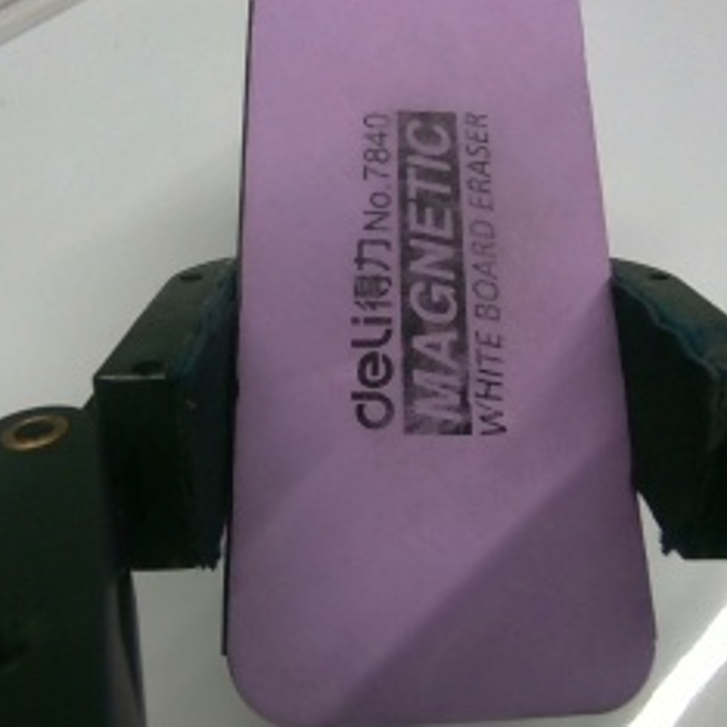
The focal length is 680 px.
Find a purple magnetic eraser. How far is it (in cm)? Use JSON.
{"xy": [439, 601], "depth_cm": 8.5}
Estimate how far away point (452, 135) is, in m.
0.101
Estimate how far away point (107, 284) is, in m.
0.158
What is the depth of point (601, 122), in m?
0.185
